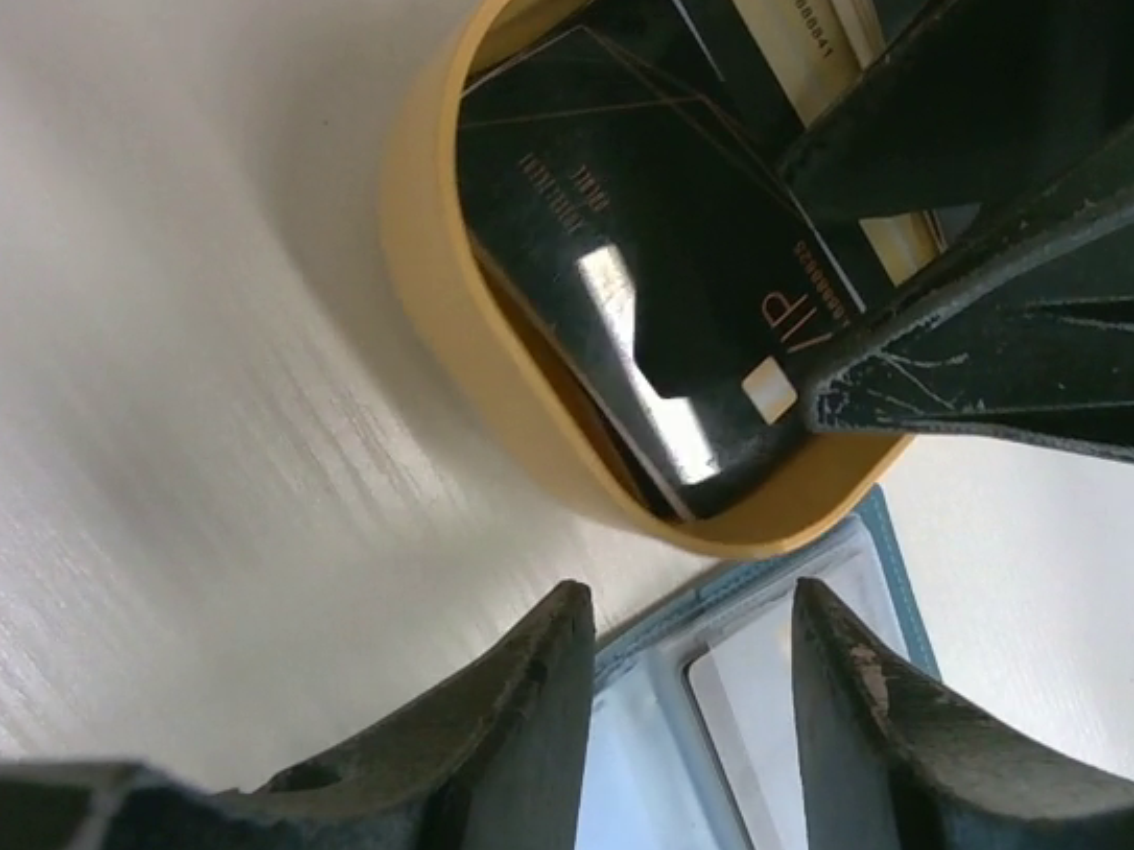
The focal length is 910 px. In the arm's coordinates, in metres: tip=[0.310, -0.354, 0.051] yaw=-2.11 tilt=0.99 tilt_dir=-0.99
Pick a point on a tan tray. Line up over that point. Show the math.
Tan tray: at (506, 368)
Going straight down, the gripper lands at: (580, 572)
Offset right in the image: about -0.032 m
Offset up in the image: about 0.036 m
Image right, in the arm's axes = (cos(yaw), sin(yaw)) = (cos(-2.11), sin(-2.11)) = (-0.513, -0.858)
Image up, in the arm's axes = (-sin(yaw), cos(yaw)) = (0.858, -0.513)
Move = offset right * image right + offset up * image up = -0.032 * (-0.513, -0.858) + 0.036 * (0.858, -0.513) = (0.047, 0.009) m
New position = tip + move = (0.310, -0.354) + (0.047, 0.009) = (0.357, -0.345) m
Length of the move = sqrt(0.047^2 + 0.009^2) = 0.048 m
Lined up before the move (within 0.02 m)? 0.048 >= 0.02, so no
